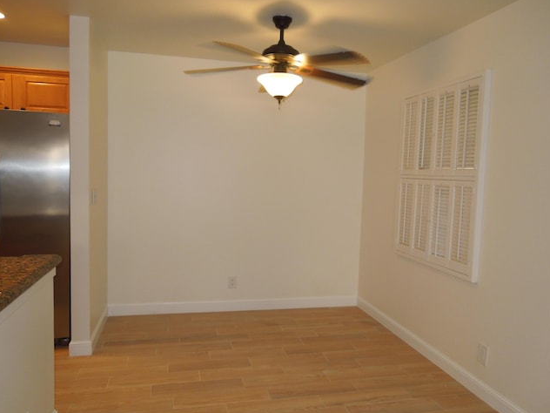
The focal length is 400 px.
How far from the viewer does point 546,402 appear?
86.5 inches

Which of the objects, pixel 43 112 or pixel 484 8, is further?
pixel 43 112

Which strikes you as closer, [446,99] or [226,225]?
[446,99]

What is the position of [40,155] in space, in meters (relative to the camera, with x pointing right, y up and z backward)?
(-1.77, 0.38, -3.01)

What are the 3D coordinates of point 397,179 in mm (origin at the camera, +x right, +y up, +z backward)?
(1114, 250, -3644)

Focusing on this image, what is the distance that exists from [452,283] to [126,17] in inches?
121

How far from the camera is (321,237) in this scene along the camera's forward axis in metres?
4.33

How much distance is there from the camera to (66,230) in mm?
3084

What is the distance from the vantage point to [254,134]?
4065 mm

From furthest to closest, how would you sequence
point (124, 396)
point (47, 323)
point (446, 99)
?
point (446, 99)
point (124, 396)
point (47, 323)

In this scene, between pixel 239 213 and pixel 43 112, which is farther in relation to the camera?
pixel 239 213

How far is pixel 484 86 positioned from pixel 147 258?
3.21 m

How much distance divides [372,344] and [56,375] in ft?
8.00

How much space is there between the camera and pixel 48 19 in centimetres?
303

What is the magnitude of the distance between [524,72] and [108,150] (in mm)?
3363

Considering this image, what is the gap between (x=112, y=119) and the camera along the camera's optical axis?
148 inches

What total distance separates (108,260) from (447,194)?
308cm

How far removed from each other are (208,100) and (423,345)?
9.65 feet

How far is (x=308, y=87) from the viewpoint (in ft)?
13.7

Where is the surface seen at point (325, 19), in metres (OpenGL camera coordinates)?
(0.35, 1.32, -2.83)

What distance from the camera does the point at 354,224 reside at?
14.4 feet

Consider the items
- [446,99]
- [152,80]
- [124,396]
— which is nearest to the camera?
[124,396]

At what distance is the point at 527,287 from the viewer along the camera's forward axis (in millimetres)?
2323
